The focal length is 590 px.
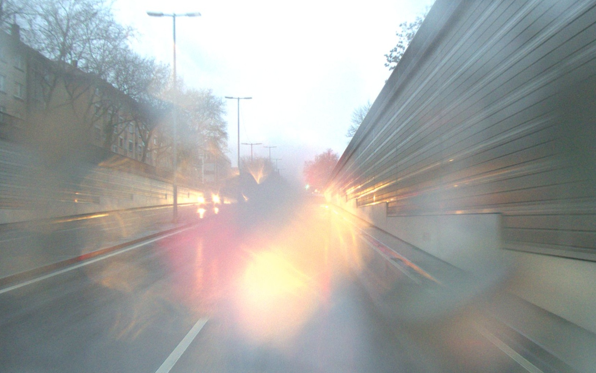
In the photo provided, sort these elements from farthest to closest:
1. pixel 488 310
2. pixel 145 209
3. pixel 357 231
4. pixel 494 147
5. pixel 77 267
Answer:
1. pixel 145 209
2. pixel 357 231
3. pixel 77 267
4. pixel 494 147
5. pixel 488 310

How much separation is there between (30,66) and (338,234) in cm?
4838

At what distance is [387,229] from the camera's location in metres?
21.0

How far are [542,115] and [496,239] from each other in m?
2.35

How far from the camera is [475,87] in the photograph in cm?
1032

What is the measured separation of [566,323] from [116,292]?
20.8ft

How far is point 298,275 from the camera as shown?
24145 millimetres

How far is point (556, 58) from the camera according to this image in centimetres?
695

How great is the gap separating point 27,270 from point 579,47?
9623 mm

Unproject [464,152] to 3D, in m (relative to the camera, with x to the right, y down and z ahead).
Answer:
(3.07, -0.59, 10.87)

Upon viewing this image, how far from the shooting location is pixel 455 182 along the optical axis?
1163cm

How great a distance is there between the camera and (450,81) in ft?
39.7

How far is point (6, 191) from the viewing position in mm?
28083

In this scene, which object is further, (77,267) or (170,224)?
(170,224)

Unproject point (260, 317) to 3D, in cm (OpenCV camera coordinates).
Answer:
(-47, 158, 753)

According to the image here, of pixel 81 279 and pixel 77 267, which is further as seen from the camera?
pixel 77 267

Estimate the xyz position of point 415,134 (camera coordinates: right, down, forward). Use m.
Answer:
(3.14, -1.33, 15.82)

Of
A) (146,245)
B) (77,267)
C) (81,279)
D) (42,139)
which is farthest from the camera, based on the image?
(42,139)

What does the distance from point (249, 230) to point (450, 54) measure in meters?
53.6

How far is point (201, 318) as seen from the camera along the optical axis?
7.44 metres

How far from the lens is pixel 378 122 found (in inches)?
923

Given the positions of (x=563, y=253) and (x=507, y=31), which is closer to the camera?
(x=563, y=253)

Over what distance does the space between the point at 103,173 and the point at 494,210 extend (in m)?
36.4
